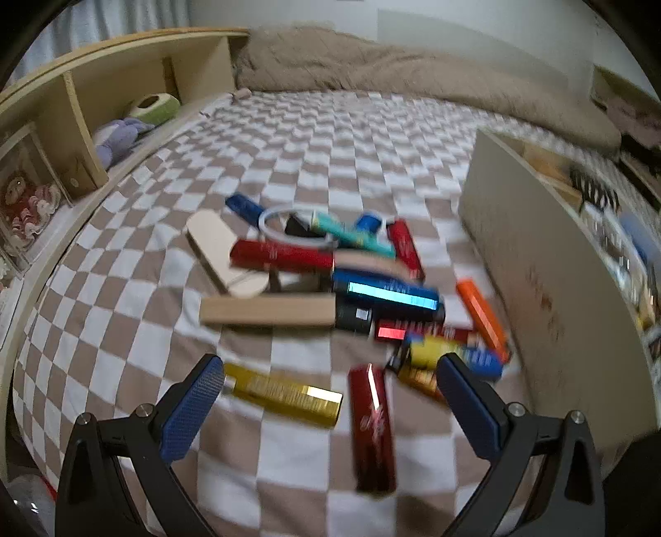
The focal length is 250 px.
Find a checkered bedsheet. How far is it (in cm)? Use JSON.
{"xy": [113, 331], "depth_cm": 15.8}
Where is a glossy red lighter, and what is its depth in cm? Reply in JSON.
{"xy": [372, 437], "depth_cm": 12.1}
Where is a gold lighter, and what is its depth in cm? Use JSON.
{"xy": [281, 396], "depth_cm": 13.4}
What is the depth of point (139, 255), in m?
0.212
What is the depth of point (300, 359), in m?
0.161
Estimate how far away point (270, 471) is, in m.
0.113
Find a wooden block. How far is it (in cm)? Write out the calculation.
Position in the image: (315, 308)
Opposite edges: (267, 294), (267, 325)
Size in the image = 325 - 294 = 31 px
Physical size ≈ 2.1 cm
Distance = focal length · physical size / size in the image = 250 · 2.1 / 31 = 16.9 cm
